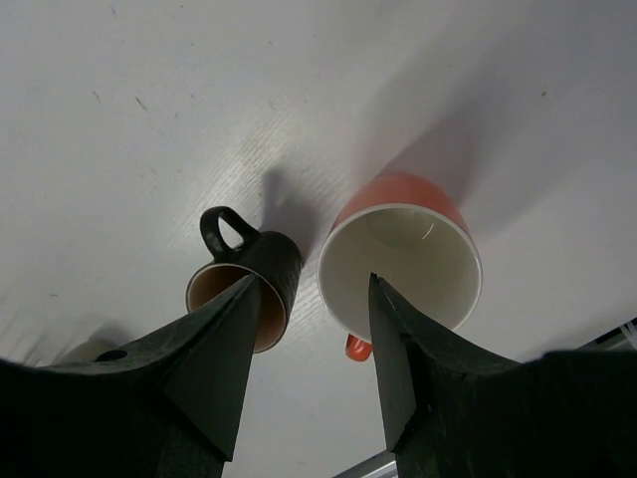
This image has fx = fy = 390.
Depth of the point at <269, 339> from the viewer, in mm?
It's roughly 259mm from the lens.

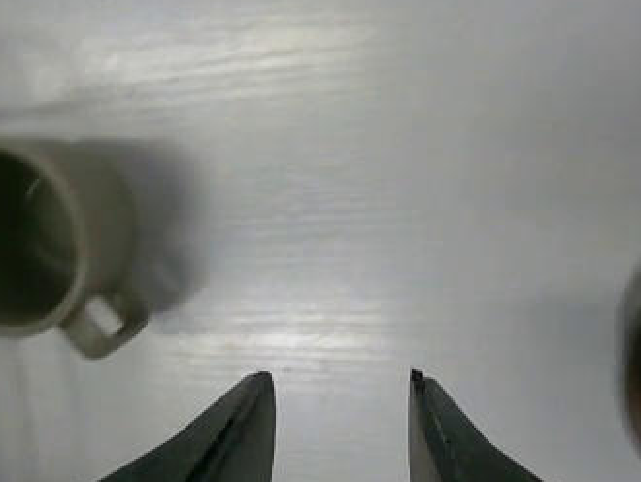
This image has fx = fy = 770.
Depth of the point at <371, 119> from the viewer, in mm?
It's roughly 269mm from the lens.

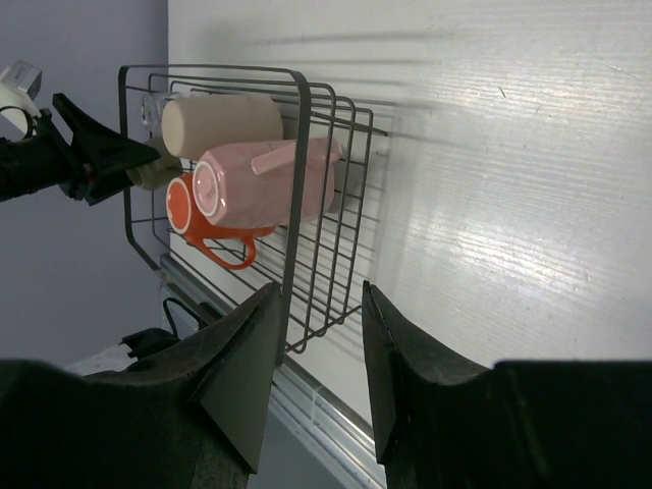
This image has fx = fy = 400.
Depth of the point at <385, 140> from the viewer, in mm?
It's roughly 363mm from the lens.

